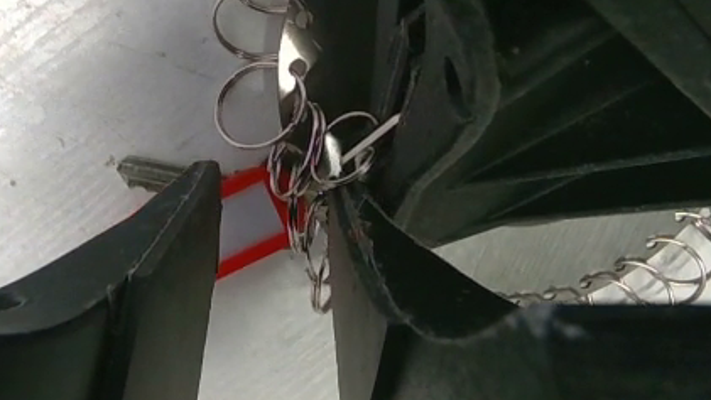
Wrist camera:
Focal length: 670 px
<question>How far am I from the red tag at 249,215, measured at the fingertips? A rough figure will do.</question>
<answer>The distance separating the red tag at 249,215 from the fingertips is 2 cm.</answer>
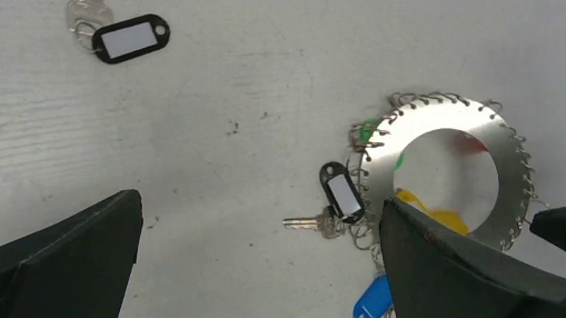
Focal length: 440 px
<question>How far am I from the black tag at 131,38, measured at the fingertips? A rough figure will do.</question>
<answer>The distance separating the black tag at 131,38 from the fingertips is 16 cm.</answer>
